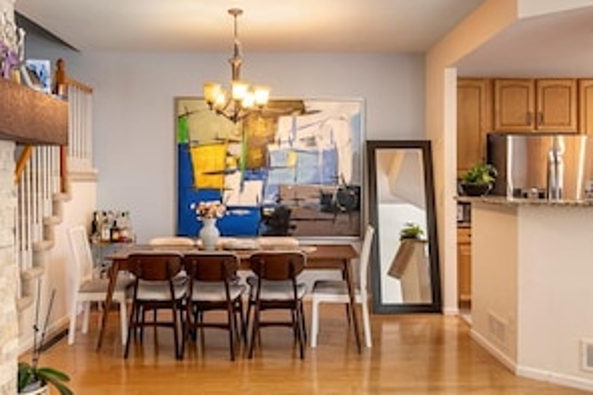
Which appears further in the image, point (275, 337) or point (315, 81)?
point (315, 81)

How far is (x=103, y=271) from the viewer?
18.7ft

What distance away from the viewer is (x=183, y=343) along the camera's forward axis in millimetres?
4715

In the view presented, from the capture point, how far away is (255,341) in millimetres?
4829

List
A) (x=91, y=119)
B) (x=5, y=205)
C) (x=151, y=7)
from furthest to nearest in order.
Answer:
(x=91, y=119) → (x=151, y=7) → (x=5, y=205)

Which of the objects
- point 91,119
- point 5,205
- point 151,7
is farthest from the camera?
point 91,119

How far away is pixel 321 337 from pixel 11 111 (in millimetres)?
3563

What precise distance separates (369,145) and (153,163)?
7.25 feet

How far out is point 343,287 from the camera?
493 centimetres

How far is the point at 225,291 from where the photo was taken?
470cm

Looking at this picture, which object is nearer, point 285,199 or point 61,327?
point 61,327

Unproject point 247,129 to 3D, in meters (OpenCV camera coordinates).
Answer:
(-0.50, -0.69, 6.40)

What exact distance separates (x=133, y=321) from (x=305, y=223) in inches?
89.0

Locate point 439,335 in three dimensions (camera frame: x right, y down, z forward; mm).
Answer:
(1175, 1130, 5211)

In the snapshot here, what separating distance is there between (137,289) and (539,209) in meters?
2.87

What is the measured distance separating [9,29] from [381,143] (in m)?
4.49

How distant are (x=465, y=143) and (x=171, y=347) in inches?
145

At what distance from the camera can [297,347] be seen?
478 cm

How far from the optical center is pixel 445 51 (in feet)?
19.0

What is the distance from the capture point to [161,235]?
6494 millimetres

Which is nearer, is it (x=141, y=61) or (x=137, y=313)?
(x=137, y=313)

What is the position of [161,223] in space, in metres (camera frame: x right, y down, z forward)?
(-1.38, 0.26, 6.48)

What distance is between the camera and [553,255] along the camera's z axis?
13.1 ft
